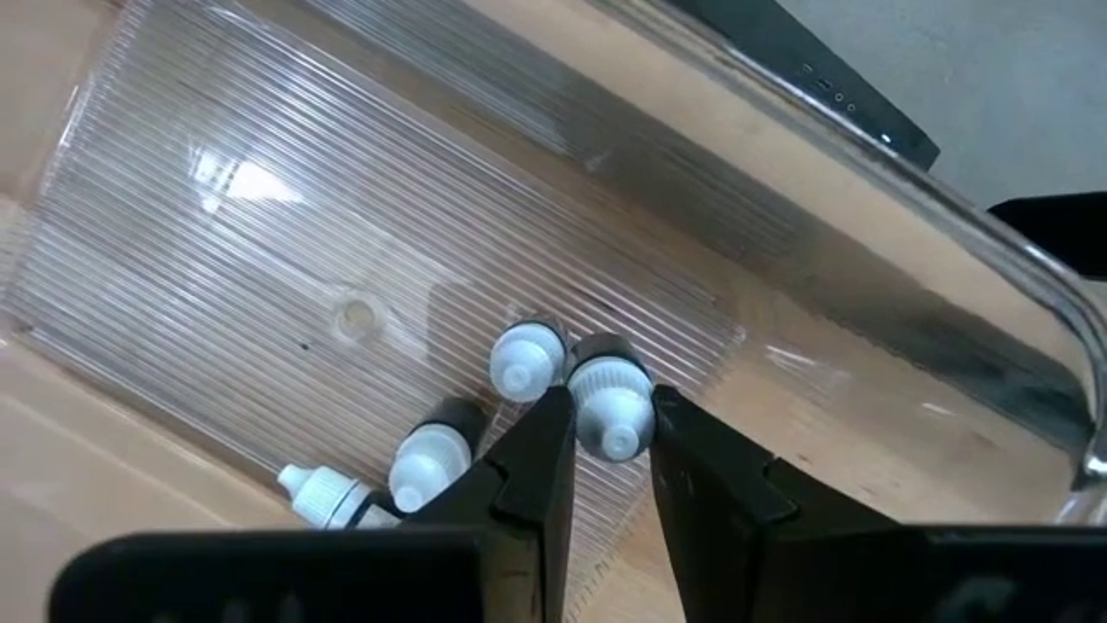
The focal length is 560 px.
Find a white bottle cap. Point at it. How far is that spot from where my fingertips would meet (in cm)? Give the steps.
Where the fingertips would meet: at (611, 409), depth ≈ 10.9 cm
White bottle cap: at (609, 381), depth ≈ 10.0 cm
Ahead = object depth - fingertip depth = 10.0 - 10.9 = -0.9 cm
Right of the fingertips ≈ -0.1 cm
Down from the fingertips ≈ -0.7 cm
Distance = √(ahead² + right² + down²) = √((-0.9)² + (-0.1)² + (-0.7)²) = 1.1 cm
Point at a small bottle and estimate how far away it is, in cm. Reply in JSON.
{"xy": [436, 452], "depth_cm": 14.3}
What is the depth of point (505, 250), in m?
0.16
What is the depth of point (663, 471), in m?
0.09
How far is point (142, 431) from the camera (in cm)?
17.8
